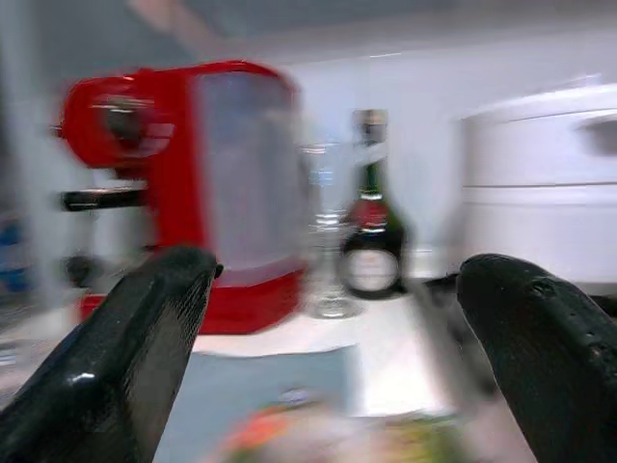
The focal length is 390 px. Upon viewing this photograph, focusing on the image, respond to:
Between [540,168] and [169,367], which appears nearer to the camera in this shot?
[169,367]

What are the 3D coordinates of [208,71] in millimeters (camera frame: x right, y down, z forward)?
(-100, -155, 385)

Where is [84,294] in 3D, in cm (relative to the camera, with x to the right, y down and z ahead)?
(-25.1, 7.5, 43.2)

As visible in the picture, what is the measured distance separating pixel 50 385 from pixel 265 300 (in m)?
0.361

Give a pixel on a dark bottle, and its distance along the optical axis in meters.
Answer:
(371, 231), 0.475 meters

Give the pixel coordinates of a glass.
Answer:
(333, 221)

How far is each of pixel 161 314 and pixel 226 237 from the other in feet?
1.096

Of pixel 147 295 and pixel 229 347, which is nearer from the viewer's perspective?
pixel 147 295

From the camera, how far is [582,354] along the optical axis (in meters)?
0.061

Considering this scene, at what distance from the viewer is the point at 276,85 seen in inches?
16.36

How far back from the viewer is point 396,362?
0.333m

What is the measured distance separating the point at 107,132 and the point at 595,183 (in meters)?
0.444

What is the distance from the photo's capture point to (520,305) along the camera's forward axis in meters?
0.076

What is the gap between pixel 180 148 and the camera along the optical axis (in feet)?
1.284

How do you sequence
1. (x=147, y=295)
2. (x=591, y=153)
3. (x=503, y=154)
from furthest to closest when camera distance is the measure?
(x=503, y=154)
(x=591, y=153)
(x=147, y=295)

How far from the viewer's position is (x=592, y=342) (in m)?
0.061

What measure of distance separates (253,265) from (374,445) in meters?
0.262

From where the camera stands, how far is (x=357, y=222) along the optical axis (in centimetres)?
47.2

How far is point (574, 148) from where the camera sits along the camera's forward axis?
0.987 feet
